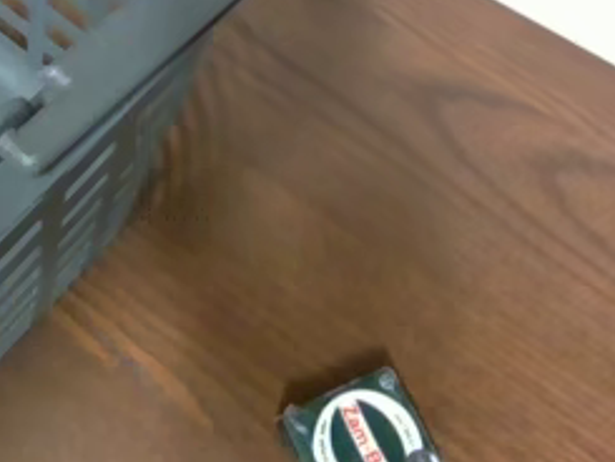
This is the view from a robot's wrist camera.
How far is the point at (x=310, y=438) away from the point at (x=362, y=26) in inches?
Answer:
10.9 inches
How far off is the point at (x=274, y=455) from whoever took this picture in inches?
Answer:
16.5 inches
Which is the more distant of the point at (x=568, y=159) and the point at (x=310, y=438)?
Answer:
The point at (x=568, y=159)
what depth is the point at (x=362, y=26) at
Give it in inches.
Answer:
21.6 inches
What depth does the camera see the point at (x=310, y=28) at in inches?
Answer:
21.1 inches
In this picture, how far from the camera is the point at (x=425, y=126) in inches?
Answer:
20.8 inches
More than 10 inches between the camera and the point at (x=357, y=31)? Yes or no?
Answer:
Yes
